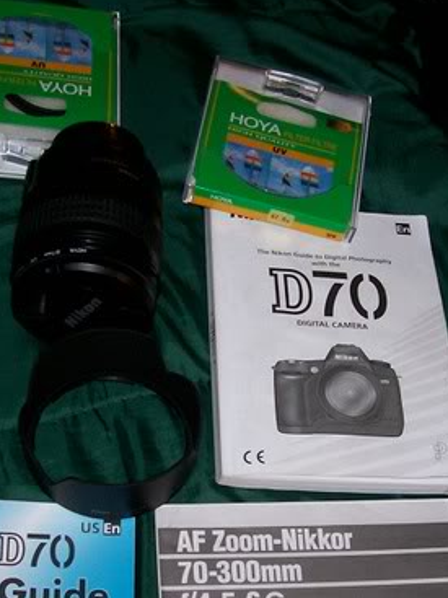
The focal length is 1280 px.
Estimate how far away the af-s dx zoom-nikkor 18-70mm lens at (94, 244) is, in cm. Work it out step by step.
Edges: (85, 122), (85, 329)
True size ≈ 10.4 cm
Size in the image = 329 - 122 = 207 px
Distance from the camera = focal length · true size / size in the image = 1280 · 10.4 / 207 = 64.3 cm
